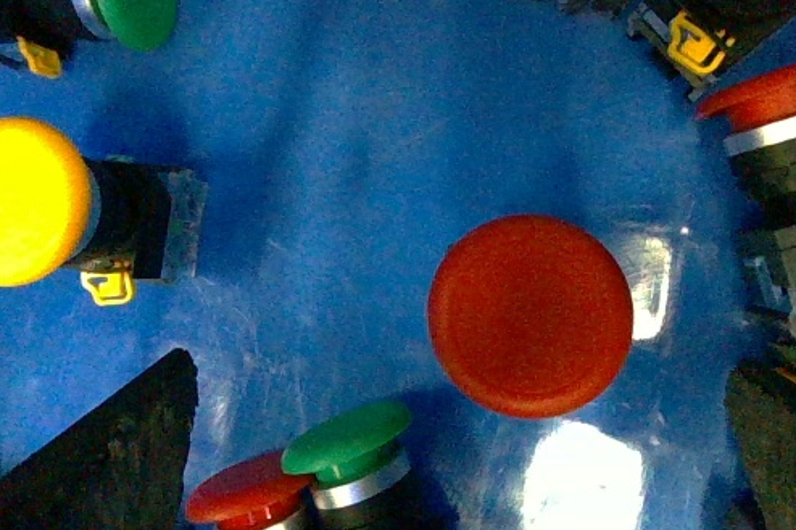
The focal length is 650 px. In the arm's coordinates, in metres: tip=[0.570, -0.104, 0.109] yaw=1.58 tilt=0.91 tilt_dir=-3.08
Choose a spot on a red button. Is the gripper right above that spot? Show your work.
Red button: pixel (530, 314)
Going straight down, the gripper lands at: (446, 386)
Error right in the picture ~ 0.015 m
Error up in the picture ~ 0.012 m
Picture right, in the arm's axes = (cos(yaw), sin(yaw)) = (cos(1.58), sin(1.58)) = (-0.009, 1.000)
Picture up, in the arm's axes = (-sin(yaw), cos(yaw)) = (-1.000, -0.009)
Move = error right * picture right + error up * picture up = 0.015 * (-0.009, 1.000) + 0.012 * (-1.000, -0.009) = (-0.012, 0.015) m
New position = tip + move = (0.570, -0.104) + (-0.012, 0.015) = (0.558, -0.089) m
Length of the move = sqrt((-0.012)**2 + 0.015**2) = 0.019 m
Lined up (within 0.02 m)? 0.019 < 0.02, so yes
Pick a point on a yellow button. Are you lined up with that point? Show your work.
Yellow button: pixel (7, 200)
Going straight down, the gripper lands at: (446, 386)
Error right in the picture ~ -0.098 m
Error up in the picture ~ 0.040 m
Picture right, in the arm's axes = (cos(yaw), sin(yaw)) = (cos(1.58), sin(1.58)) = (-0.009, 1.000)
Picture up, in the arm's axes = (-sin(yaw), cos(yaw)) = (-1.000, -0.009)
Move = error right * picture right + error up * picture up = -0.098 * (-0.009, 1.000) + 0.040 * (-1.000, -0.009) = (-0.039, -0.098) m
New position = tip + move = (0.570, -0.104) + (-0.039, -0.098) = (0.531, -0.202) m
Length of the move = sqrt((-0.039)**2 + (-0.098)**2) = 0.105 m
Lined up (within 0.02 m)? 0.105 >= 0.02, so no
